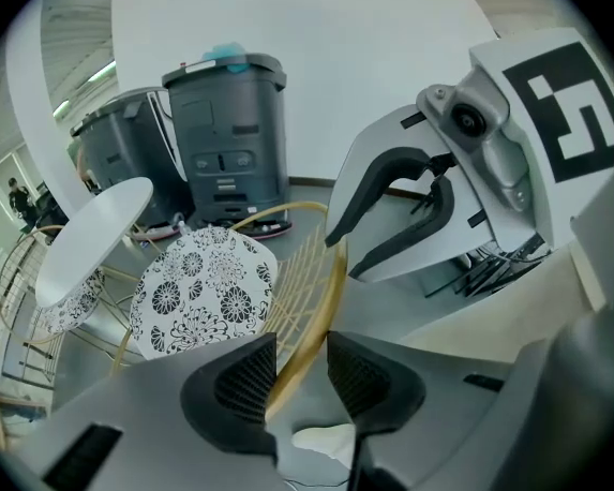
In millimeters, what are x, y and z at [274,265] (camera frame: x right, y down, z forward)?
(-84, 52, 416)

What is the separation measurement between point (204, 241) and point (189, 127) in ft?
2.15

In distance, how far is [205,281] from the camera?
0.39 meters

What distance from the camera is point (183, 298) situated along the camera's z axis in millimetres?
351

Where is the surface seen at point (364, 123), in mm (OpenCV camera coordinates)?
(486, -1026, 1142)

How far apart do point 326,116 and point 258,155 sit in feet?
2.76

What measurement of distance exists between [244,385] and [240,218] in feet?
3.55

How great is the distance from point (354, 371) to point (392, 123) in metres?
0.15

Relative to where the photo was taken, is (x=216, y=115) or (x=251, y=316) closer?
(x=251, y=316)

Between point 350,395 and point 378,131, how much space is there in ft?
0.56

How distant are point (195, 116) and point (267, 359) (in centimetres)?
98.4

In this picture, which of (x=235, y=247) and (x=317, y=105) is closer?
(x=235, y=247)

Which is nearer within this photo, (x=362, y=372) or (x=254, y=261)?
(x=362, y=372)

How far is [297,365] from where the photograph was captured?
0.329 ft

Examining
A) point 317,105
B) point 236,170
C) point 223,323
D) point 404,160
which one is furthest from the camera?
point 317,105

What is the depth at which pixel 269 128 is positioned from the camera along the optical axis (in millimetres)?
676

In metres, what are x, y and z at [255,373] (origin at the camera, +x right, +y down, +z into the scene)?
(-0.030, 0.076, 0.078)

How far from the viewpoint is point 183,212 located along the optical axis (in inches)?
42.48

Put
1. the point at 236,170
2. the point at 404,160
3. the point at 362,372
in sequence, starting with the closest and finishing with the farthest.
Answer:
1. the point at 362,372
2. the point at 404,160
3. the point at 236,170

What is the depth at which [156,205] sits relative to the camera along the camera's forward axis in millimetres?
899

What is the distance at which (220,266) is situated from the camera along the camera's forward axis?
1.366ft

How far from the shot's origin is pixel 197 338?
29.1 centimetres

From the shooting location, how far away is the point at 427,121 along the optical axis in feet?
0.25
